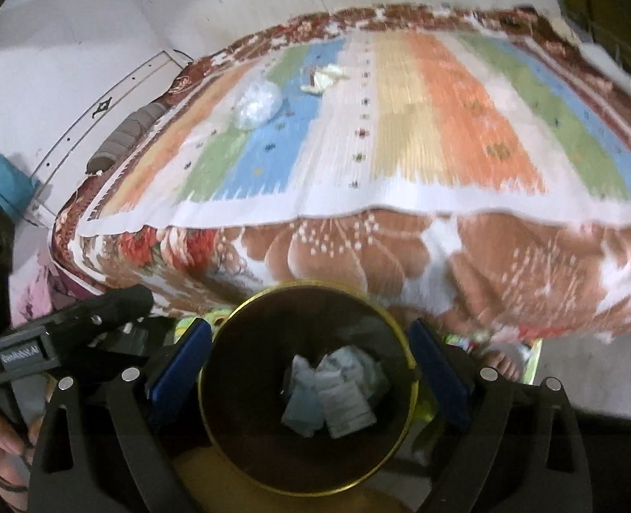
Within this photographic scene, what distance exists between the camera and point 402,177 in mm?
255

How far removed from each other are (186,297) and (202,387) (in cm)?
29.9

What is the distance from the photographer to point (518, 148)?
0.25 m

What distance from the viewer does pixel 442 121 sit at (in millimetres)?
308

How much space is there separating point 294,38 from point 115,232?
39.63 inches

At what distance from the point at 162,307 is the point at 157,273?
0.38 metres

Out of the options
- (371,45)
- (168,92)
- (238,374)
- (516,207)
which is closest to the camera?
(516,207)

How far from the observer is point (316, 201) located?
0.28 metres

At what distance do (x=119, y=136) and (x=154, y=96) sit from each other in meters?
0.47

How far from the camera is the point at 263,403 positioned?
369 mm

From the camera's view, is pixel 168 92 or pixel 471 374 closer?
pixel 471 374

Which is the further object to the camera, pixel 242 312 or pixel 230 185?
pixel 230 185

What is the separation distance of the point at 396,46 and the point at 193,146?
0.61 metres

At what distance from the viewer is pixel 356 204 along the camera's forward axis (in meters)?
0.26

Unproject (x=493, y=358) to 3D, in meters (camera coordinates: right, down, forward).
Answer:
(0.306, 0.175, 0.349)

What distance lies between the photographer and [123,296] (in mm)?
115

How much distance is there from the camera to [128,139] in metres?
0.73

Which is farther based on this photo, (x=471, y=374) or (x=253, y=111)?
(x=253, y=111)

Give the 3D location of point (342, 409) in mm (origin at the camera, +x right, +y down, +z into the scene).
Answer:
(43, 242, 363)

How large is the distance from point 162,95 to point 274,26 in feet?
2.20

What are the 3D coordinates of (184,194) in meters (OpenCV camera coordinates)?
(-0.212, -0.100, 0.380)

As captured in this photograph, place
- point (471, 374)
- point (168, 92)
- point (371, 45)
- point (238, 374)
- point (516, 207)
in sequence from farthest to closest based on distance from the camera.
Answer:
point (168, 92), point (371, 45), point (238, 374), point (516, 207), point (471, 374)

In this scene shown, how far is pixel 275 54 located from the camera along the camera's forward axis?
768 mm
